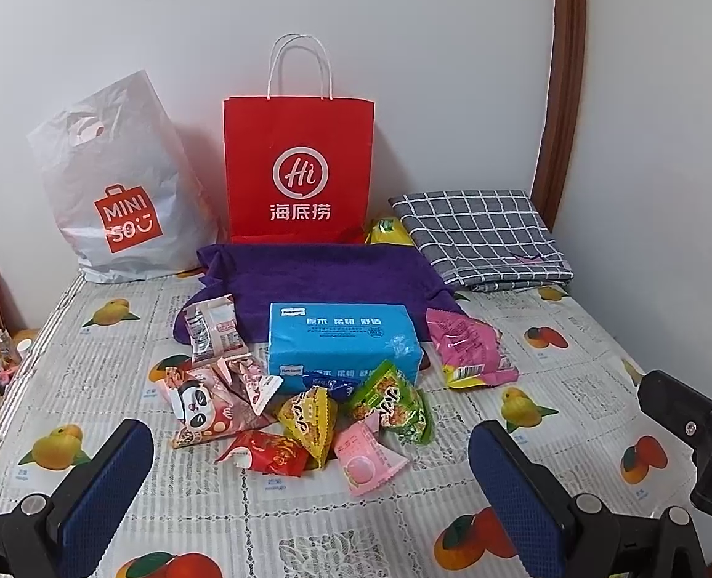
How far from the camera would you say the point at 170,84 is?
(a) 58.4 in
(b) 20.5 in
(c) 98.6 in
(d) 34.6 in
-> (b)
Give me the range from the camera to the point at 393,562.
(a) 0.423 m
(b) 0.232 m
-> (b)
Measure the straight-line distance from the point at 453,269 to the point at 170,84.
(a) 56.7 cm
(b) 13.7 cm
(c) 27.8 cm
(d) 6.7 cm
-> (a)
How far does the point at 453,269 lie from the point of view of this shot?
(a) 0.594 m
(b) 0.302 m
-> (a)
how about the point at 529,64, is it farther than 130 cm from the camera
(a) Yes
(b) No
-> (b)
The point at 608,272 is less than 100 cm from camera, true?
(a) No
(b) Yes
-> (b)
